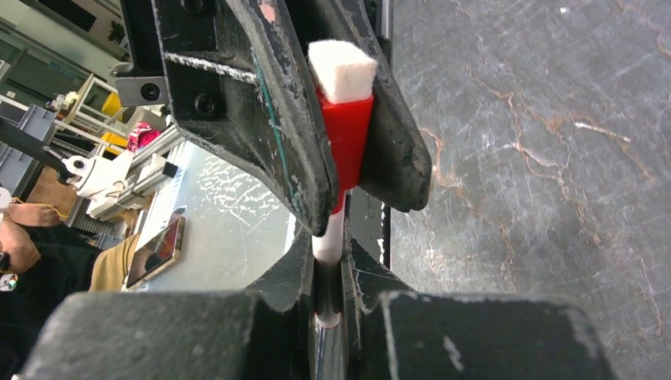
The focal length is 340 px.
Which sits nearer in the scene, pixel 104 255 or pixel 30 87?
pixel 104 255

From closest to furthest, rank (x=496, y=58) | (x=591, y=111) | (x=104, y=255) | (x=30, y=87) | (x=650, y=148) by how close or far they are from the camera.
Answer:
(x=650, y=148)
(x=591, y=111)
(x=496, y=58)
(x=104, y=255)
(x=30, y=87)

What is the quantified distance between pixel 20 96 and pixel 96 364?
5.648 meters

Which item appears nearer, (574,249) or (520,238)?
(574,249)

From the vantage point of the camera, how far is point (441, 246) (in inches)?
10.25

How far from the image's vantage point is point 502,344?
3.1 cm

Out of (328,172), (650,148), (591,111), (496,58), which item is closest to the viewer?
(328,172)

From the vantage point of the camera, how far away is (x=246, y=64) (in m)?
0.083

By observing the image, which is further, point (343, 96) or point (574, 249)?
point (574, 249)

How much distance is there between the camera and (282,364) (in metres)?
0.043

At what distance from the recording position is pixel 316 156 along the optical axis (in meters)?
0.063

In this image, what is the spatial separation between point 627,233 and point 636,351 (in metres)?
0.061

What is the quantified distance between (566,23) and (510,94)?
68 mm

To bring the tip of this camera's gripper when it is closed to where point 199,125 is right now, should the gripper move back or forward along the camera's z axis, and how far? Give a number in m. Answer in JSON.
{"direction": "back", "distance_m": 0.040}

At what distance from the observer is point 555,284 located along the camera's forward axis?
0.666 ft

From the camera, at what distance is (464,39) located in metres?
0.329

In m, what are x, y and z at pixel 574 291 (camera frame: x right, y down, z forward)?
(0.139, 0.058, 0.196)

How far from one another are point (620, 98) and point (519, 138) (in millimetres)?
62

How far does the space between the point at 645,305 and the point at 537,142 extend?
4.64 inches

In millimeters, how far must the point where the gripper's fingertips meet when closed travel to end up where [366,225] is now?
171

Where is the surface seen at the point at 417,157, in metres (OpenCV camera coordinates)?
(0.016, -0.007, 0.067)

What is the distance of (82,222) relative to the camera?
336.5 centimetres

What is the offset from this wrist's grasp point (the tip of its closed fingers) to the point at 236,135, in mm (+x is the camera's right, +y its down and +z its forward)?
(-27, -33, -48)

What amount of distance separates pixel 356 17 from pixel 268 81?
0.085 feet

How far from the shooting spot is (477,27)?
325mm

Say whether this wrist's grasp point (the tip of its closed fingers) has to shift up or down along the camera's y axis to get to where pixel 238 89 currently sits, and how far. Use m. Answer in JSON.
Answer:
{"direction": "up", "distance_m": 0.045}

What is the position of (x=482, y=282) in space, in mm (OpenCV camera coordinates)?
(101, 62, 231)
